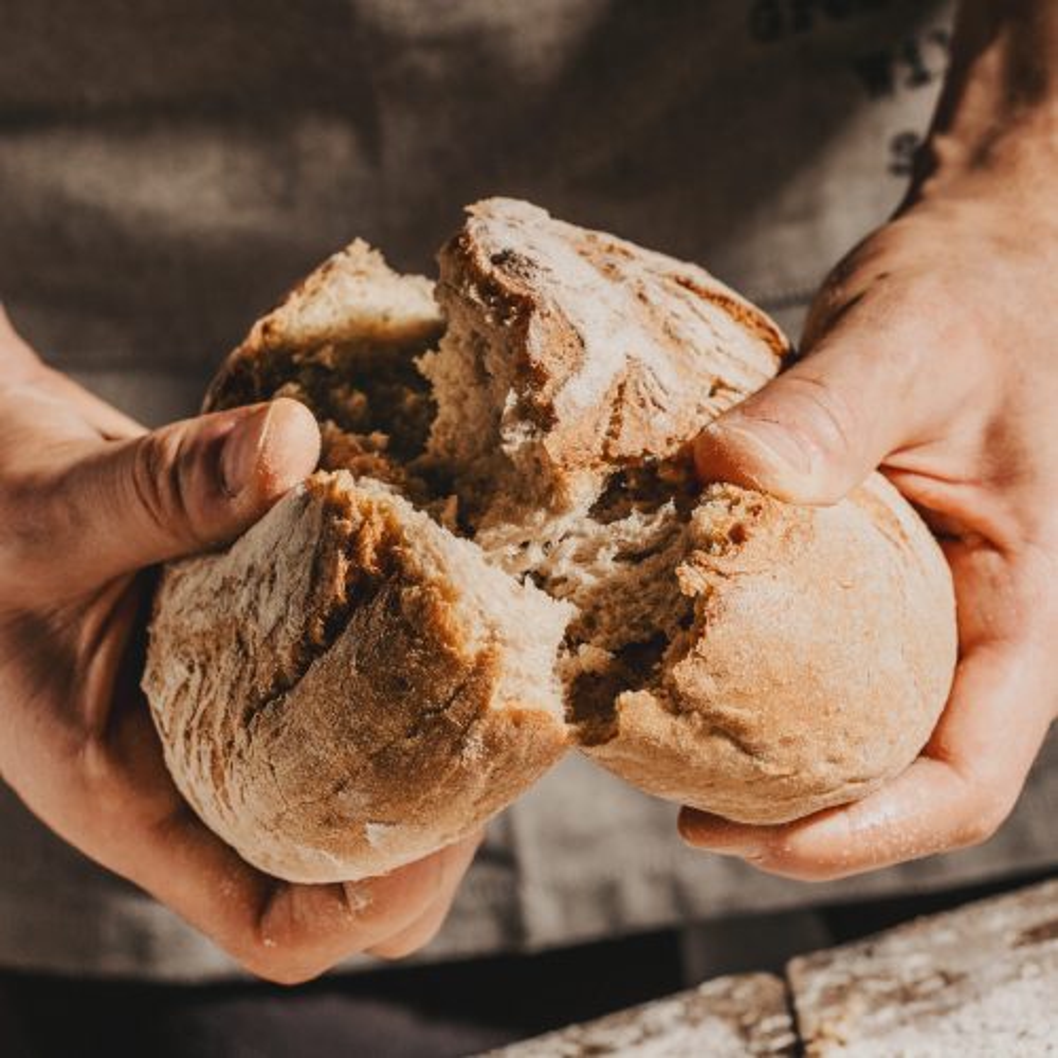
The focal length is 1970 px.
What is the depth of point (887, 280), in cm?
46.3
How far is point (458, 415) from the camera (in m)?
0.425
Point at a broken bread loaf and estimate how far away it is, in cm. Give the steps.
Pixel: (532, 568)
Endpoints: (163, 580), (938, 549)
Span in pixels = sqrt((938 - 163)^2 + (580 - 549)^2) = 776 px
Physical span ≈ 15.5 cm
Depth = focal length * physical span / span in pixels = 1970 * 15.5 / 776 = 39.3 cm
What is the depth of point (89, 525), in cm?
44.1
